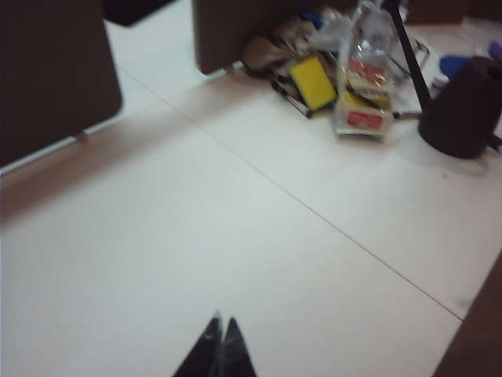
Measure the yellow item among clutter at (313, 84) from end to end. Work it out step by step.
Physical span ≈ 11.0 cm
Edges: (301, 61), (325, 105)
Span in pixels = √((325 - 301)² + (105 - 61)²) = 50 px
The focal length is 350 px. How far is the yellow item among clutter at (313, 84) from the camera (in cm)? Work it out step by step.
Depth = focal length × physical span / span in pixels = 350 × 11.0 / 50 = 77.0 cm
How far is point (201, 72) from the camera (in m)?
0.83
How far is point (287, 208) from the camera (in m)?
0.63
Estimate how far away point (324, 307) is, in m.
0.52
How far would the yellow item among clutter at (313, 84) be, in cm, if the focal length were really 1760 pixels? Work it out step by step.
Depth = focal length × physical span / span in pixels = 1760 × 11.0 / 50 = 387.2 cm
